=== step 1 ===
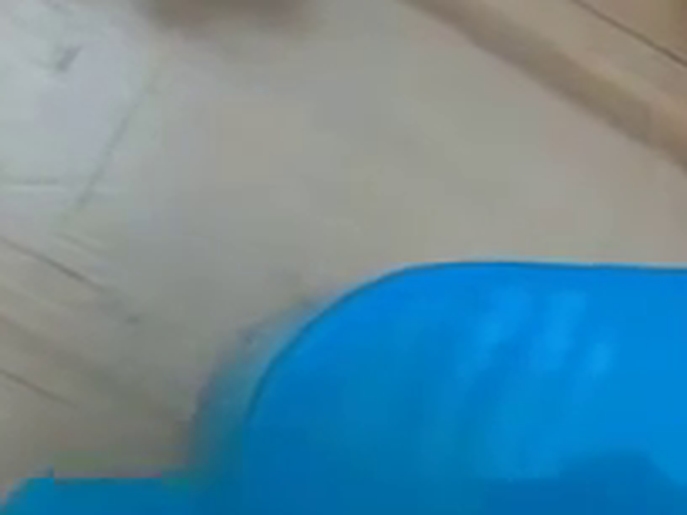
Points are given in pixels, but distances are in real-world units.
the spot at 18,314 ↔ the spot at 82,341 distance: 7 millimetres
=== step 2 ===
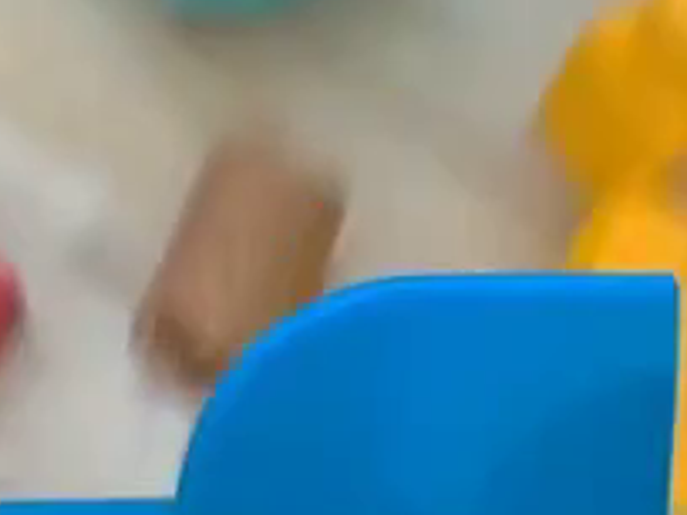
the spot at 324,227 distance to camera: 224 millimetres
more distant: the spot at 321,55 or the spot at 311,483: the spot at 321,55
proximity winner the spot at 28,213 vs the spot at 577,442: the spot at 577,442
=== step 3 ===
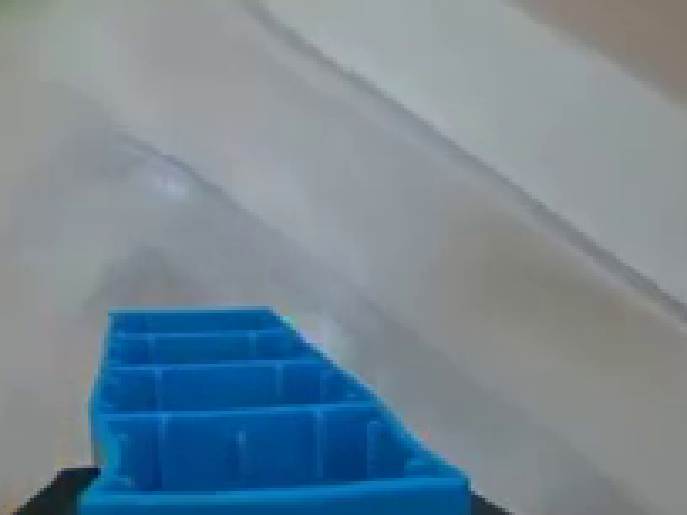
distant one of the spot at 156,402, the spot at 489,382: the spot at 489,382
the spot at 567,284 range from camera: 284 millimetres
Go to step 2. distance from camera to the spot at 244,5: 262 millimetres
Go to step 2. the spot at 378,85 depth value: 269 millimetres
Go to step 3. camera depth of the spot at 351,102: 294 millimetres
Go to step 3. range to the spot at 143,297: 276 millimetres
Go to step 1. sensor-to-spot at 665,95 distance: 127 millimetres
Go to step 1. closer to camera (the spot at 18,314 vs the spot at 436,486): the spot at 436,486
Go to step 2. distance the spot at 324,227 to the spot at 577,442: 143 millimetres
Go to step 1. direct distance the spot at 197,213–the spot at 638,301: 44 millimetres
